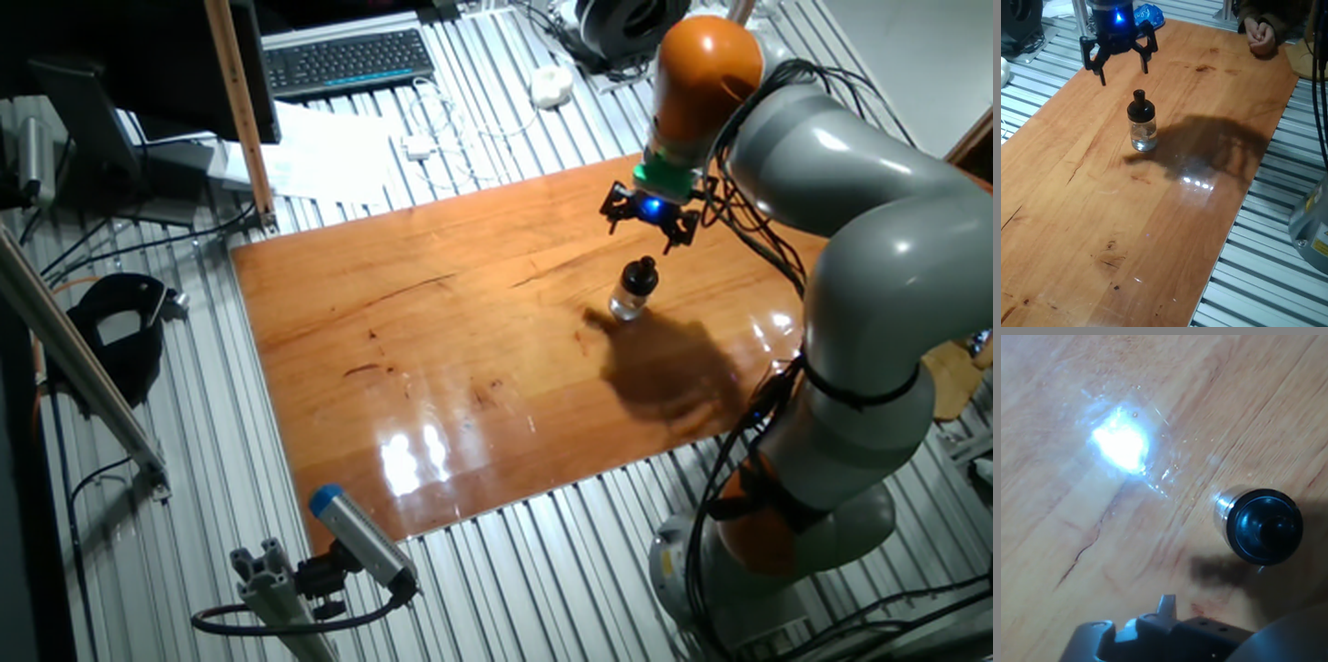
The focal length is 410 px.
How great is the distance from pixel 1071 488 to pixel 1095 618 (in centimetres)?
14.5

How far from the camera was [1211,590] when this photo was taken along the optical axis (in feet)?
1.490

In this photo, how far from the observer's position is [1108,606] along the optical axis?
457mm

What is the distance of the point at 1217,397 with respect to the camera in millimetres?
439

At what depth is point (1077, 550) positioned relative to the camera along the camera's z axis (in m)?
0.453

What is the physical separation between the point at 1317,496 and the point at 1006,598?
357mm

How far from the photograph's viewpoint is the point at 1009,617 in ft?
1.507

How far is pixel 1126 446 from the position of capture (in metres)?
0.445

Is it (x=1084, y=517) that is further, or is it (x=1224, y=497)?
(x=1084, y=517)

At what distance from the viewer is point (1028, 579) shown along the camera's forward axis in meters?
0.456

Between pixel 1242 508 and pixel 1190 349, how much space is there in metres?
0.200

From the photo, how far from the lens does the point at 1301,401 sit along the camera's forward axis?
17.23 inches

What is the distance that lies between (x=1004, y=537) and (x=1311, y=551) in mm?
335

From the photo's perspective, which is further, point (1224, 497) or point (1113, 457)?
point (1113, 457)

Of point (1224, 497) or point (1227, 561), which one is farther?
point (1227, 561)

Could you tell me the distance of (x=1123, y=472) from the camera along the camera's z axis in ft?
1.466

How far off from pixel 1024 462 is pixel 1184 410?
17.9 centimetres

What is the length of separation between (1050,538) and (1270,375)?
0.969 ft

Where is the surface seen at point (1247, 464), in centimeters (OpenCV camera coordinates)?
(9.1, -3.7, 44.4)

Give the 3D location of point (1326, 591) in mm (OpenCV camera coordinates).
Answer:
(182, 105, 452)

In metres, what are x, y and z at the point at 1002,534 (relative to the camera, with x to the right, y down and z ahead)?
(-0.173, 0.038, 0.454)
